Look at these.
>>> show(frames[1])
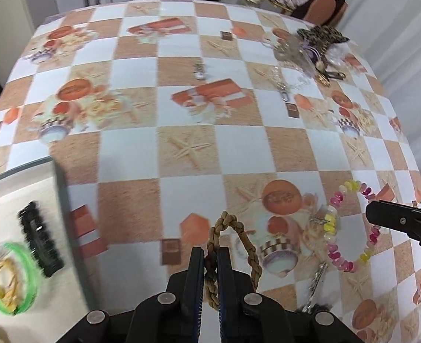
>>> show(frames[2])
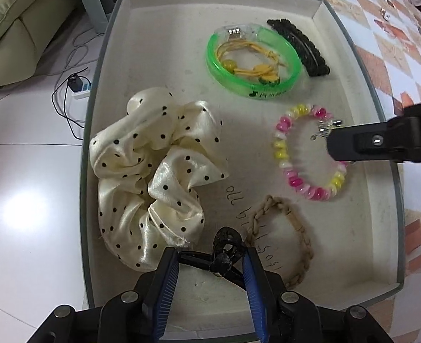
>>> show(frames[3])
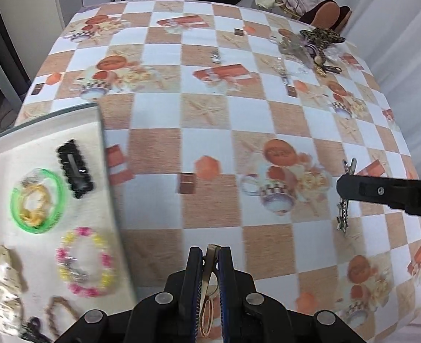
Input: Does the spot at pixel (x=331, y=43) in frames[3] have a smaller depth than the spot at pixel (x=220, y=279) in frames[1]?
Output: no
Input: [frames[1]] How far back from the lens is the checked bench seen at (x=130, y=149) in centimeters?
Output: 23.6 centimetres
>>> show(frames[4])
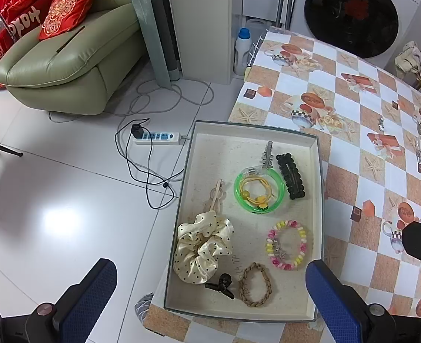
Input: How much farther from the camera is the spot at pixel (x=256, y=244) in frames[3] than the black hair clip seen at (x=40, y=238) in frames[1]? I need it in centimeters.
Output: 7.4 centimetres
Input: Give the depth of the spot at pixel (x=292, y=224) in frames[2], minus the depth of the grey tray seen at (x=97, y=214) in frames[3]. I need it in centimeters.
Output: -8.0 centimetres
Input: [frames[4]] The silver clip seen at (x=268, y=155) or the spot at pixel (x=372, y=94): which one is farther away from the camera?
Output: the spot at pixel (x=372, y=94)
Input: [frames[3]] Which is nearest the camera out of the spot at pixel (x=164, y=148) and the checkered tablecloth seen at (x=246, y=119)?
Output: the spot at pixel (x=164, y=148)
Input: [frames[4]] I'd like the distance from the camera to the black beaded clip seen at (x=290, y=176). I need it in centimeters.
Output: 34.7 centimetres
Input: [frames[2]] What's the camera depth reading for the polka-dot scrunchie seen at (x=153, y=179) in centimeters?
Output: 11.2 centimetres
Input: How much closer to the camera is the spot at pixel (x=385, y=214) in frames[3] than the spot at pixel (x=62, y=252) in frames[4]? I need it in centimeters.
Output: 55.2 centimetres
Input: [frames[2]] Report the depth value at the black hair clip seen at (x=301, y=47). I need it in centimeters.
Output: 17.6 centimetres
